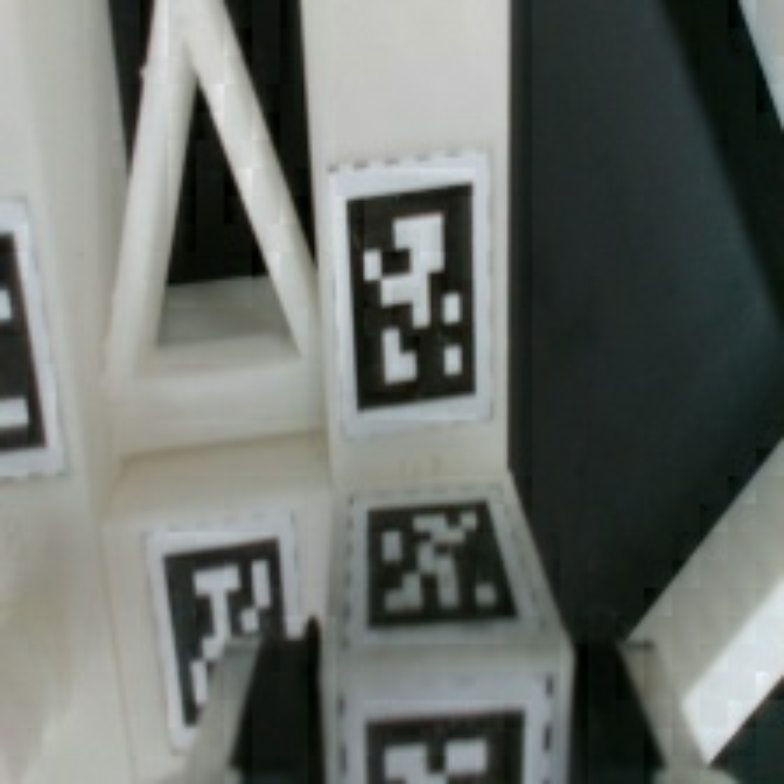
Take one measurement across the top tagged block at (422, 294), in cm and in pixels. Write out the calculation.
Actual size ≈ 2.5 cm
Edge pixels: (338, 298), (488, 292)
Apparent size = sqrt((488 - 338)^2 + (298 - 292)^2) = 150 px
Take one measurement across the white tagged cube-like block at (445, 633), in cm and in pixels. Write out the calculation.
Actual size ≈ 2.6 cm
Edge pixels: (344, 633), (561, 633)
Apparent size = 561 - 344 = 217 px
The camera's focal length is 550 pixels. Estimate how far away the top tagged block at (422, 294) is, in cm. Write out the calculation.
Distance = focal length * actual size / apparent size = 550 * 2.5 / 150 = 9.2 cm
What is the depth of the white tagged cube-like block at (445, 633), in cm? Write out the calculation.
Distance = focal length * actual size / apparent size = 550 * 2.6 / 217 = 6.6 cm
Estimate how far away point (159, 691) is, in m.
0.10
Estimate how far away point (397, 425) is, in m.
0.10
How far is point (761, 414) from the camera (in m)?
0.21
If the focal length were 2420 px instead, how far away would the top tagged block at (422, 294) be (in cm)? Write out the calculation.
Distance = focal length * actual size / apparent size = 2420 * 2.5 / 150 = 40.3 cm
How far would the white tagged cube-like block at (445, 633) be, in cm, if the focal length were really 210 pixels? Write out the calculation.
Distance = focal length * actual size / apparent size = 210 * 2.6 / 217 = 2.5 cm
